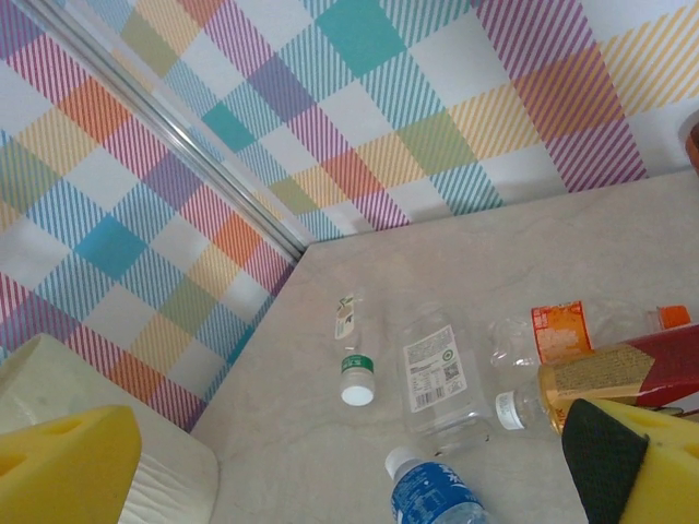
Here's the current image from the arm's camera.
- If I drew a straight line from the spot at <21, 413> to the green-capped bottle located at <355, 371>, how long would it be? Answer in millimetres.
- around 352 millimeters
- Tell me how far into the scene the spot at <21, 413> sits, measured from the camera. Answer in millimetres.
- around 433 millimeters
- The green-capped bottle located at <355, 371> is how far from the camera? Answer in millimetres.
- around 509 millimeters
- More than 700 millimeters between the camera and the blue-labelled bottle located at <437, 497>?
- no
